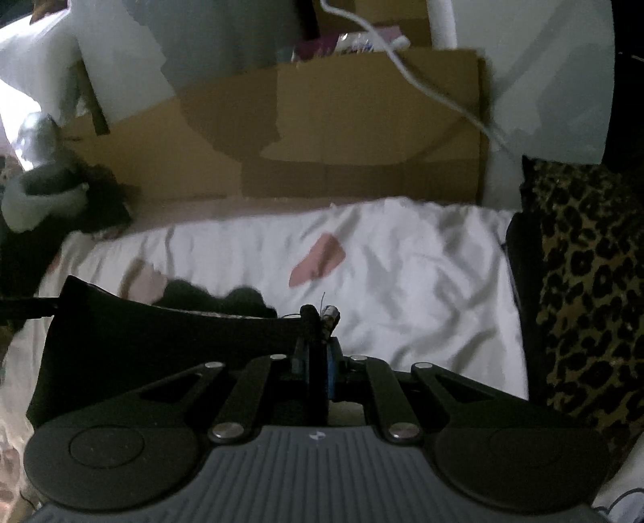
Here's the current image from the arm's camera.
1. Say whether pixel (x=574, y=273) sits closer to the lens than pixel (x=293, y=115) does.
yes
2. Estimate how far from the lens pixel (x=371, y=370) is. Round it.
around 9 centimeters
3. Judge whether pixel (x=368, y=132) lies more than 20 centimeters away from the camera.
yes
4. Give me the range from the camera to pixel (x=373, y=169). Round it.
around 40 centimeters
